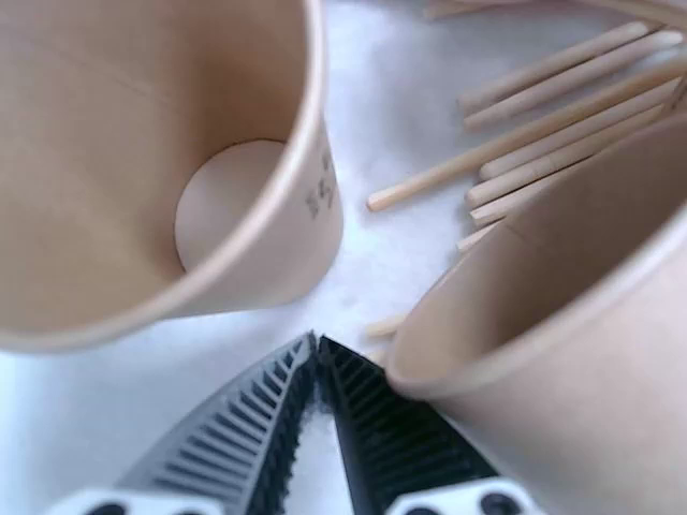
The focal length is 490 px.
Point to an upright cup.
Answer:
(161,162)

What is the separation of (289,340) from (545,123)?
0.090 m

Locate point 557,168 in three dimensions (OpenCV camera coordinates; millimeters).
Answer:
(59, -22, 130)

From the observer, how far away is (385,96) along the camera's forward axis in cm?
13.7

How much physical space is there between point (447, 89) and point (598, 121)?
0.040 m

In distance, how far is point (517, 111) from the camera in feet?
0.431

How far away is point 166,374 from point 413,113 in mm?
101

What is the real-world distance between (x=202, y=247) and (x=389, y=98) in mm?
67

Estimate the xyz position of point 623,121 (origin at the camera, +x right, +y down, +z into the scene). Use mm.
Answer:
(76, -34, 129)

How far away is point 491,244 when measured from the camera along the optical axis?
0.421 ft

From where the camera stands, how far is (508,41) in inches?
5.26

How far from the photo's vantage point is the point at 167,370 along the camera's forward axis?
0.138 metres

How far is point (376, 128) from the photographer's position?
0.137 m

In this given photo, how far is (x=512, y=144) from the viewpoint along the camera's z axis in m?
0.131

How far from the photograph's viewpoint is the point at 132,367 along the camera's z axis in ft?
0.456
